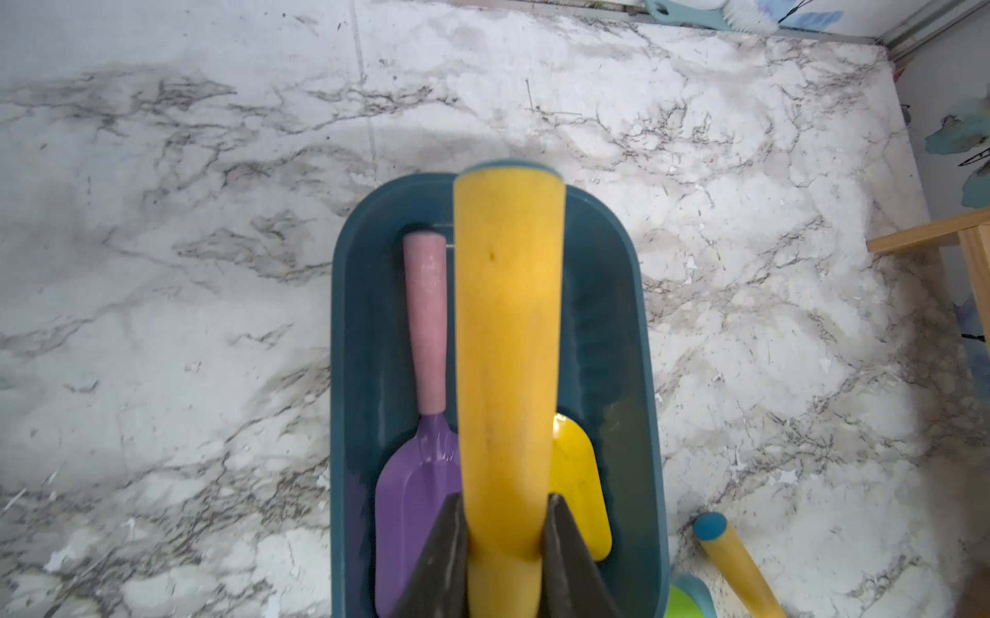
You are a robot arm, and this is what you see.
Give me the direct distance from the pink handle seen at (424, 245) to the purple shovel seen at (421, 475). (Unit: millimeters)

Close to 129 mm.

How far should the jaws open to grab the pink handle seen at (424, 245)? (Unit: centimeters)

My estimate is 2.2 cm.

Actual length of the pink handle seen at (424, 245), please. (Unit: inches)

4.0 in.

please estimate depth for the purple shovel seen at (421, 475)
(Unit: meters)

0.211 m from the camera.

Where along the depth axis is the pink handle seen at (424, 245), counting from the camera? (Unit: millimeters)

199 mm.

